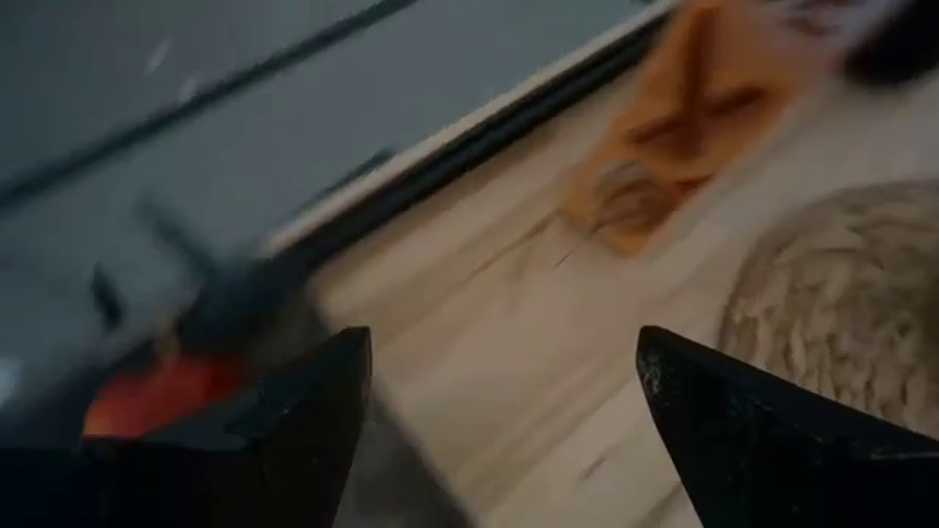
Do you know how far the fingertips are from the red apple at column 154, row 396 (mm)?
193
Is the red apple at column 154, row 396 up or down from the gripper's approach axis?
down
